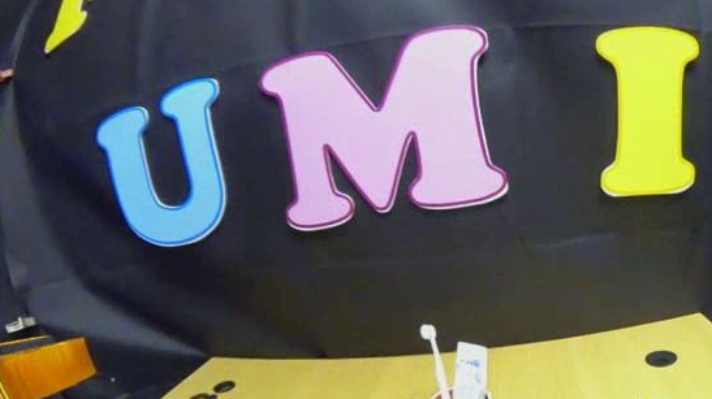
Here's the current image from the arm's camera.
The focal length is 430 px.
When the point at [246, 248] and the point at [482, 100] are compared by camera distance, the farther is the point at [246, 248].
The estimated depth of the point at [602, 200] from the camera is 56.9 centimeters.
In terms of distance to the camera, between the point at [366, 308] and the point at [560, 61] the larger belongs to the point at [366, 308].
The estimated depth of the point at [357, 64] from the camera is 62.4 centimeters.
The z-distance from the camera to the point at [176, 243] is 78.4 centimeters.
